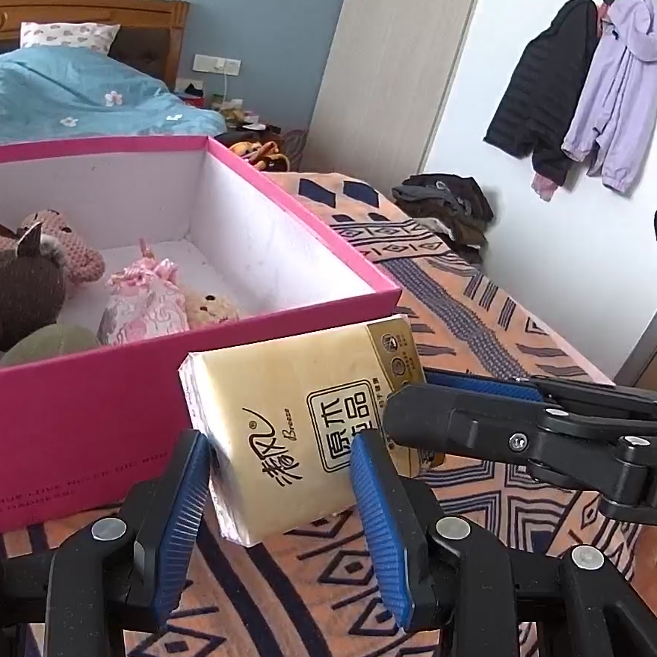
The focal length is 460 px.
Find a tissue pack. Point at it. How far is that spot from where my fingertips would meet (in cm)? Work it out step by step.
Where the fingertips would meet: pixel (281, 445), depth ≈ 13.1 cm
Tissue pack: pixel (303, 419), depth ≈ 12.3 cm
Forward = object depth - fingertip depth = 12.3 - 13.1 = -0.8 cm
Right of the fingertips ≈ 0.6 cm
Down from the fingertips ≈ -0.9 cm
Straight-line distance = √(forward² + right² + down²) = √((-0.8)² + 0.6² + (-0.9)²) = 1.3 cm
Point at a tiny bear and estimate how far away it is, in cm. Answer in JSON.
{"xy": [209, 307], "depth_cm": 29.9}
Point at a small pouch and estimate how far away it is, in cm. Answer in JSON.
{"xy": [142, 309], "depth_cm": 26.8}
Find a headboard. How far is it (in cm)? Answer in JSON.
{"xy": [4, 14], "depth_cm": 134.8}
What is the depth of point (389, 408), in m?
0.126
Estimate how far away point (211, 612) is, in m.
0.181
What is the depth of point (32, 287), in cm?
21.8
